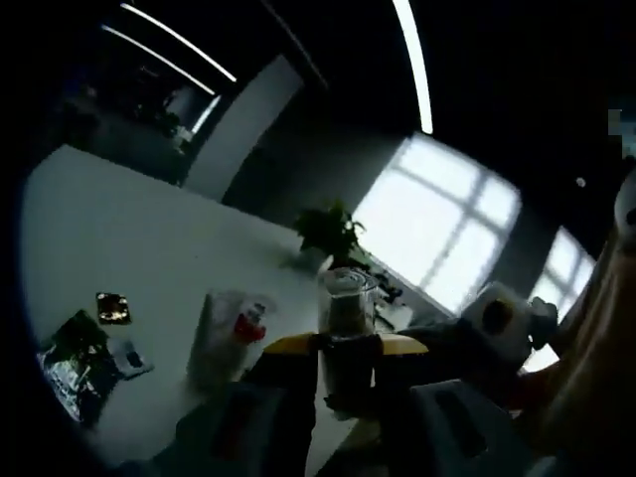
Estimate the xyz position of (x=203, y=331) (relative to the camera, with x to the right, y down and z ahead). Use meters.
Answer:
(-0.136, 0.087, 0.167)

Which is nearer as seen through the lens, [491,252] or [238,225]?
[238,225]

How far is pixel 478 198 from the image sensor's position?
1991 mm

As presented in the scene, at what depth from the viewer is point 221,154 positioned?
7.183ft

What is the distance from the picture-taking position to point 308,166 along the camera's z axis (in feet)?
9.083

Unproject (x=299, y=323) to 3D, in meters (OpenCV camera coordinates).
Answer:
(-0.106, 0.218, 0.549)

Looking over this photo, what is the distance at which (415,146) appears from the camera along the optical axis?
7.689 feet

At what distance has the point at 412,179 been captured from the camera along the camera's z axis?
2329mm

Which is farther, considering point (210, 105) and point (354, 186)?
point (210, 105)

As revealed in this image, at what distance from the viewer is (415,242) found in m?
2.248

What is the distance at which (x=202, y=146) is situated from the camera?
192.0 centimetres

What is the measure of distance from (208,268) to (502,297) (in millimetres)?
594

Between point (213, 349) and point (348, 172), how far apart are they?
2638 millimetres

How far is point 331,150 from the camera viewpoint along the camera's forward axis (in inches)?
106.07

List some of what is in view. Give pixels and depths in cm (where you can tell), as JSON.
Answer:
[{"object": "tube", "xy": [221, 333], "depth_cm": 18.8}, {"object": "small gold packet", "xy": [111, 308]}, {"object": "potted plant", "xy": [328, 231], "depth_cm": 101.6}]

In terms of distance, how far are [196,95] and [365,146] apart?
170.81 inches

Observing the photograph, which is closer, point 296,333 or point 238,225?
point 296,333

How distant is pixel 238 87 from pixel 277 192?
161.7cm
